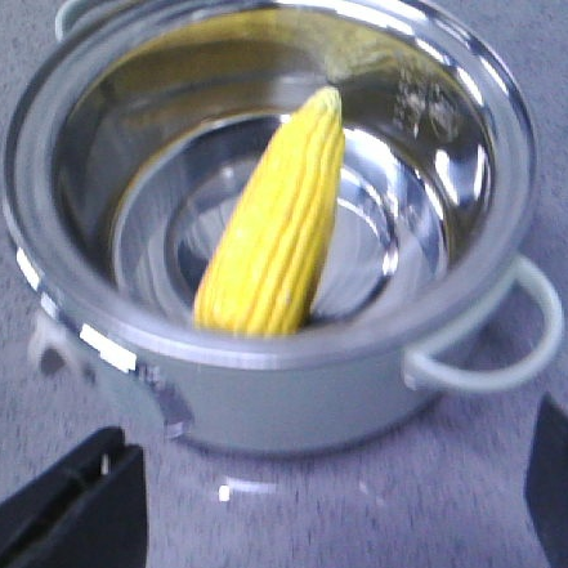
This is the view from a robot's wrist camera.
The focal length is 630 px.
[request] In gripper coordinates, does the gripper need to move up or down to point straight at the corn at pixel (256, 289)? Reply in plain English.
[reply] To aim directly at the corn at pixel (256, 289), the end effector must shift, in its own frame, down.
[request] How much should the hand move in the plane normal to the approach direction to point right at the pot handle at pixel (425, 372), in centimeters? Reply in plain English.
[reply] To center the pot handle at pixel (425, 372) on the tool axis, the gripper moves 3.6 cm right and 4.3 cm down.
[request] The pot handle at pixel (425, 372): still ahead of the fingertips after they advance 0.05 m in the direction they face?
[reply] Yes
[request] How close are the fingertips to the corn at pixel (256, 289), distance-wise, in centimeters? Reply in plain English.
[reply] Straight-line range from the fingertips to the corn at pixel (256, 289): 18.1 cm.
